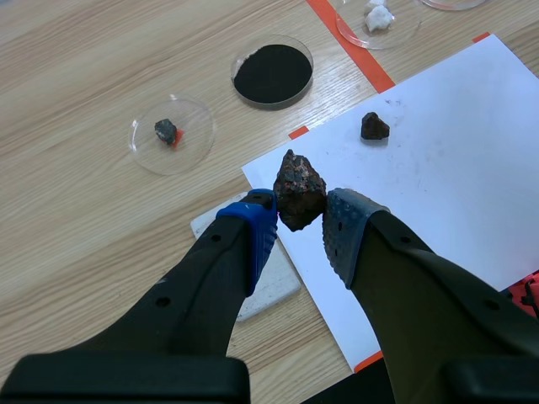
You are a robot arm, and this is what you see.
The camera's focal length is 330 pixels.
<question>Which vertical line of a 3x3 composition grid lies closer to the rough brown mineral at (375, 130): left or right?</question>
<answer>right</answer>
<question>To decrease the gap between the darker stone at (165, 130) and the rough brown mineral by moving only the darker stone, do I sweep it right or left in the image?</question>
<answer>right</answer>
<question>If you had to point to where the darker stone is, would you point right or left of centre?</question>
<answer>left</answer>
